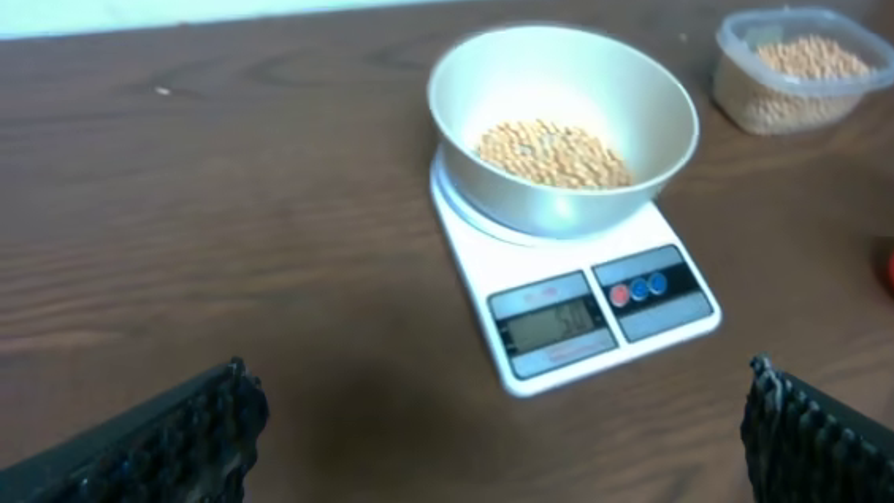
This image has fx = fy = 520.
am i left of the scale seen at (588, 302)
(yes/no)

yes

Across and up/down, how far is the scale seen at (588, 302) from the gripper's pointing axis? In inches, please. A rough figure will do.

2 in to the right, then 5 in down

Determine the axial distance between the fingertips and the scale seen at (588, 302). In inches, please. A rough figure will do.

8 in

